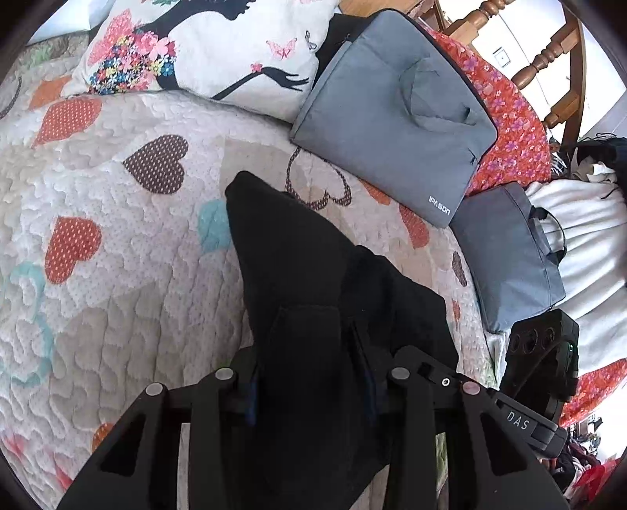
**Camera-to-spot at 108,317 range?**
128mm

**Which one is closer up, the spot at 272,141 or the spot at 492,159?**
the spot at 272,141

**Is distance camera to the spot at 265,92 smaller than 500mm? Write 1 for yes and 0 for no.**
1

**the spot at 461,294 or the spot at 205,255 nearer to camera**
the spot at 205,255

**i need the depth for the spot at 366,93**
282mm

